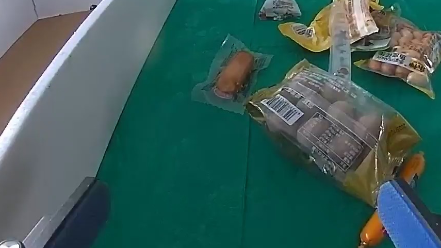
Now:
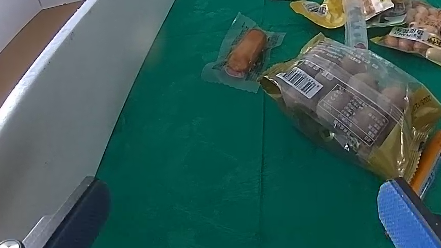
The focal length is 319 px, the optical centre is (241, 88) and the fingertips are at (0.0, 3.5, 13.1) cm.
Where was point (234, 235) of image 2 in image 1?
out of view
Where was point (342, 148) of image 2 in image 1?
[320, 171]
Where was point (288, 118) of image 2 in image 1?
[271, 141]
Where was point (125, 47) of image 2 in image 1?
[120, 65]
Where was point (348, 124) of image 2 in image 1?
[326, 150]
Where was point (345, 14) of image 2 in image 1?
[330, 37]
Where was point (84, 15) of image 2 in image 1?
[82, 38]
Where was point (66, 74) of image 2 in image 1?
[65, 96]
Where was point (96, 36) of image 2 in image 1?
[92, 57]
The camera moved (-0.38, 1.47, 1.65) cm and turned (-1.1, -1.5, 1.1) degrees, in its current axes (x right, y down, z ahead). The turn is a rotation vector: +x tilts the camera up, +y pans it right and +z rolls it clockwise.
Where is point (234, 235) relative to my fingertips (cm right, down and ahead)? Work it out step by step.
Match in image 1: out of view, so can't triangulate
Estimated depth ≈ 19.0 cm
Right of the camera ≈ -0.4 cm
Down from the camera ≈ 9.5 cm
Offset = (right, down, depth) - fingertips = (-0.4, 9.5, 19.0) - (0.0, 3.5, 13.1) = (-0.4, 6.0, 5.9) cm
Between the fingers? no
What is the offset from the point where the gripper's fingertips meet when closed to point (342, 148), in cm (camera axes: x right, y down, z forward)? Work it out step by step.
Match in image 1: (320, 171)
Lens distortion: too large to triangulate
Estimated depth ≈ 21.1 cm
Right of the camera ≈ 7.0 cm
Down from the camera ≈ 4.2 cm
Offset = (right, down, depth) - fingertips = (7.0, 4.2, 21.1) - (0.0, 3.5, 13.1) = (7.0, 0.7, 8.0) cm
Between the fingers? no
